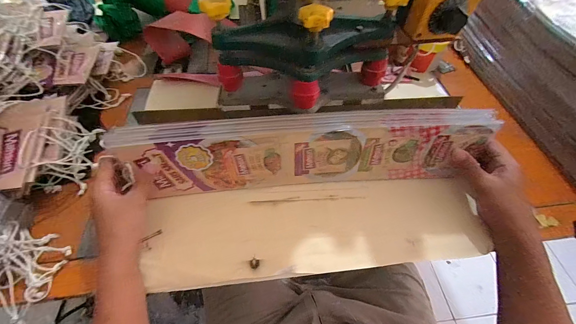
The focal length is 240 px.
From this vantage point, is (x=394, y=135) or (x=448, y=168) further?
(x=448, y=168)

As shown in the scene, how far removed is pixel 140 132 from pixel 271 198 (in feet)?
0.726

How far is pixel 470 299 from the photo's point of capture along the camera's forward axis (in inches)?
38.63

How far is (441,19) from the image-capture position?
0.321 m

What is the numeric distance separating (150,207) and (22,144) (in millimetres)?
214

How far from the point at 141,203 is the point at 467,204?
52.0cm

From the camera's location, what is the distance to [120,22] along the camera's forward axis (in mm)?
656

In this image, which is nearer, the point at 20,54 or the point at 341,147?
the point at 341,147

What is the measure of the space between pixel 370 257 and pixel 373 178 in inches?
5.24

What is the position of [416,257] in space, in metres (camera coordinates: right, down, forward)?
(0.197, 0.147, 0.371)

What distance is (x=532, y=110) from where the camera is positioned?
1.669ft

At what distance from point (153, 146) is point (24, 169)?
21.4 cm

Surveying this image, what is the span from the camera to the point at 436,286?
1072 millimetres

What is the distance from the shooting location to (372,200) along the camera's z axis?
41.8cm

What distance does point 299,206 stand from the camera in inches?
16.30

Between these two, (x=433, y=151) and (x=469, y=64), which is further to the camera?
(x=469, y=64)

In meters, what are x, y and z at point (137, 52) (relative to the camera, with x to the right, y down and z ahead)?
(-0.432, -0.315, 0.696)

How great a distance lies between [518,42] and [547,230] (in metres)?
0.401

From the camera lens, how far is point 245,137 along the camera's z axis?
0.351 meters

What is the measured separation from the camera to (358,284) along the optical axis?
1.731 ft

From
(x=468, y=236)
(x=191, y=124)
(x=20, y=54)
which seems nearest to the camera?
(x=191, y=124)

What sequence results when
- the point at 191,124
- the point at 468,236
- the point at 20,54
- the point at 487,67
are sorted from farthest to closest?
the point at 487,67 → the point at 20,54 → the point at 468,236 → the point at 191,124

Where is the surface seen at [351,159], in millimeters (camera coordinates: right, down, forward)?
(105, -4, 398)
